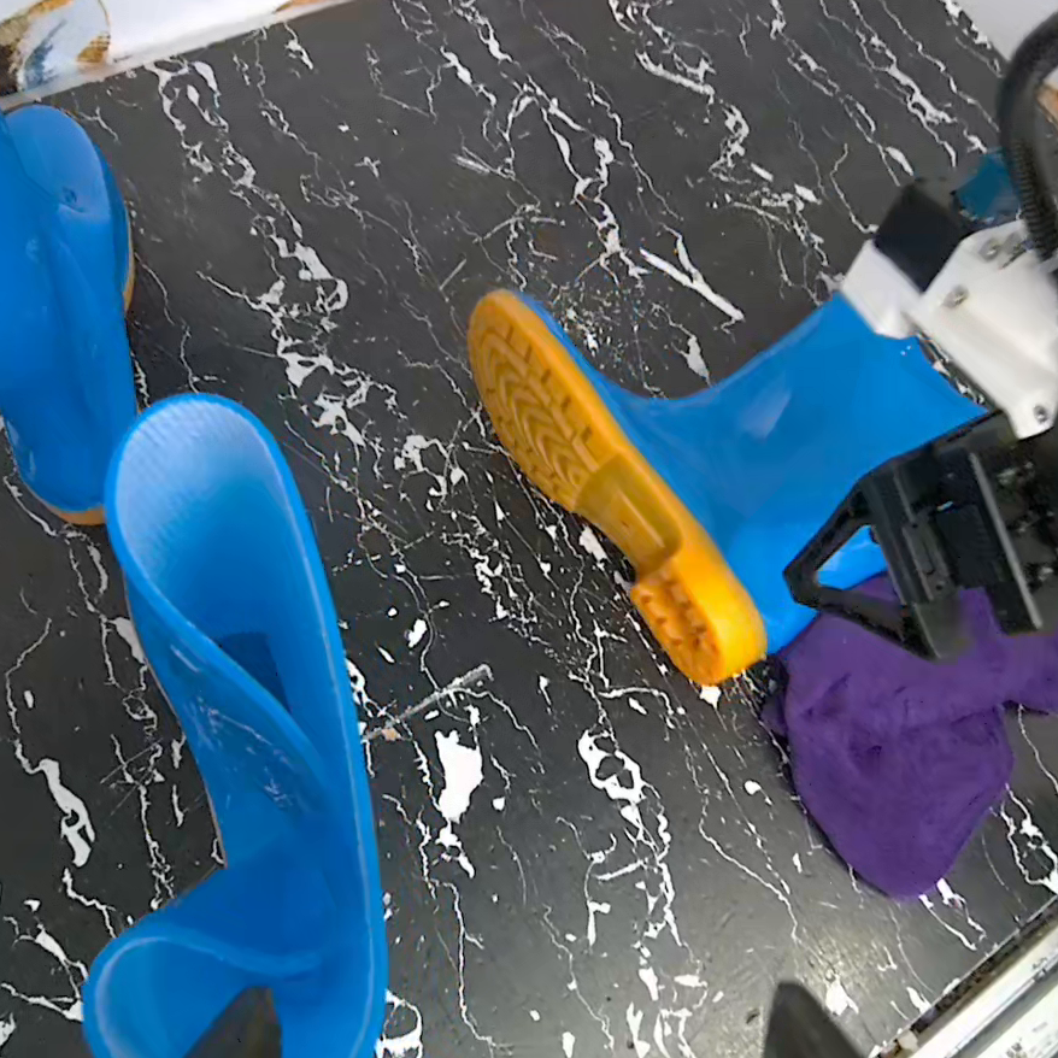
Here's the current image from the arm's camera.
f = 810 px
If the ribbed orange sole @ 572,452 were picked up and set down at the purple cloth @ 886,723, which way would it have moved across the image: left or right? right
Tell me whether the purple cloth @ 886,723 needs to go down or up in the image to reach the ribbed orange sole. up
